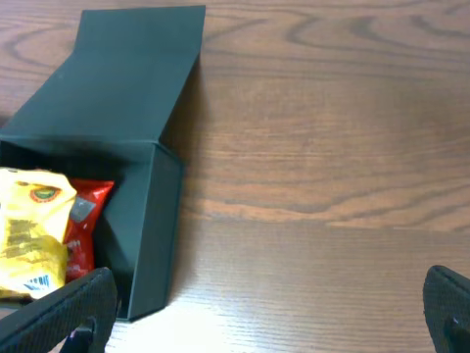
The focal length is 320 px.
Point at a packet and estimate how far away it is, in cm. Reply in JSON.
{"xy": [34, 192], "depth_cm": 33.1}
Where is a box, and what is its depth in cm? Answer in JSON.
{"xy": [84, 130], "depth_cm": 35.4}
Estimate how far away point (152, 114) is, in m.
0.364
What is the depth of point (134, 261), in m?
0.389
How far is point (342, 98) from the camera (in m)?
0.410
